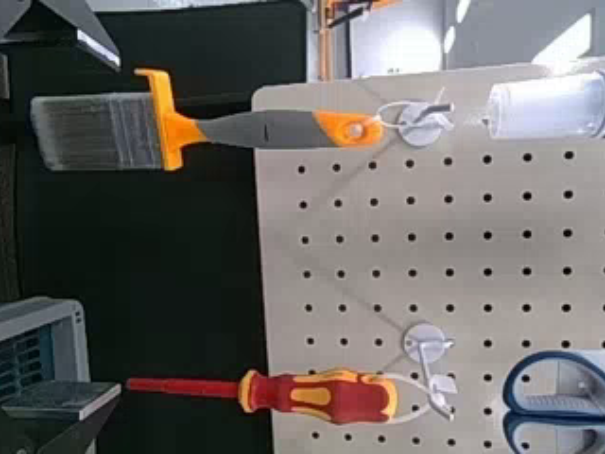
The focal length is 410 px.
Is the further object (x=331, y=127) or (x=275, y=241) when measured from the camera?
(x=275, y=241)

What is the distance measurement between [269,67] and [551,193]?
256 millimetres

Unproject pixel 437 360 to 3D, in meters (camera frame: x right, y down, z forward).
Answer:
(0.110, 0.109, 0.328)

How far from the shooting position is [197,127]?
0.875ft

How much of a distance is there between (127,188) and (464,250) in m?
0.304

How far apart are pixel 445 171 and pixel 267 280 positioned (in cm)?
17.1

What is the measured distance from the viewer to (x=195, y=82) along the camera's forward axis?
384 millimetres

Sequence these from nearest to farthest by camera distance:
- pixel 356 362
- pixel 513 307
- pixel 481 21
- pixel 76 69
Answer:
1. pixel 513 307
2. pixel 356 362
3. pixel 76 69
4. pixel 481 21

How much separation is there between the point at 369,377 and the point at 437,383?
0.047m

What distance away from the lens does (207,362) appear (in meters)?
0.390

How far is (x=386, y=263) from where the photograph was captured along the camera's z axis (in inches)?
12.96

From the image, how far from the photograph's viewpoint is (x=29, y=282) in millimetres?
420

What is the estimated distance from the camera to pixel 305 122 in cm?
24.9

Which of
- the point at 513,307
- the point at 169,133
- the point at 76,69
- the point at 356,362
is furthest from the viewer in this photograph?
the point at 76,69

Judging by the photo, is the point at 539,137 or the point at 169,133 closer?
the point at 539,137

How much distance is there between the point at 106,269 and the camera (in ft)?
1.317

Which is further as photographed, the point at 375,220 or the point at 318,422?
the point at 318,422

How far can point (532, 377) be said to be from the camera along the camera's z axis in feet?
1.028

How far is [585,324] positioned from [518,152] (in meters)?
0.142

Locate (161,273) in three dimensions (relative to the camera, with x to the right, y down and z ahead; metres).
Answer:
(-0.131, 0.044, 0.390)

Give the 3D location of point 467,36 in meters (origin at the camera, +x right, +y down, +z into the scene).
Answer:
(0.423, -0.487, 1.028)

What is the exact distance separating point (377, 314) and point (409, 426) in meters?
0.100

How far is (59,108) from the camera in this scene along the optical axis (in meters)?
0.283
